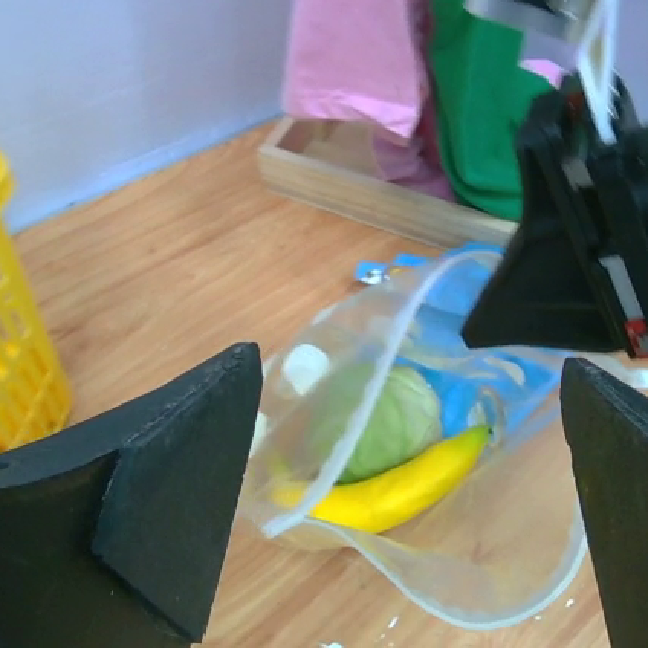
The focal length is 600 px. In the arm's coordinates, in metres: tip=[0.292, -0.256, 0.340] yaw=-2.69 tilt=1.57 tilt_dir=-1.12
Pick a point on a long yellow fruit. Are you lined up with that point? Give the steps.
Long yellow fruit: at (382, 502)
Going straight down, the gripper lands at: (373, 627)
Gap right in the image ≈ 0.000 m
Gap up in the image ≈ 0.058 m
Image right, in the arm's axes = (cos(yaw), sin(yaw)) = (cos(-2.69), sin(-2.69)) = (-0.900, -0.436)
Image up, in the arm's axes = (-sin(yaw), cos(yaw)) = (0.436, -0.900)
Move = gap right × image right + gap up × image up = 0.000 × (-0.900, -0.436) + 0.058 × (0.436, -0.900) = (0.025, -0.052) m
Target = tip + move = (0.292, -0.256) + (0.025, -0.052) = (0.317, -0.308) m
Length of the move = √(0.025² + (-0.052)²) = 0.058 m
Lined up (within 0.02 m)? 0.058 ≥ 0.02, so no
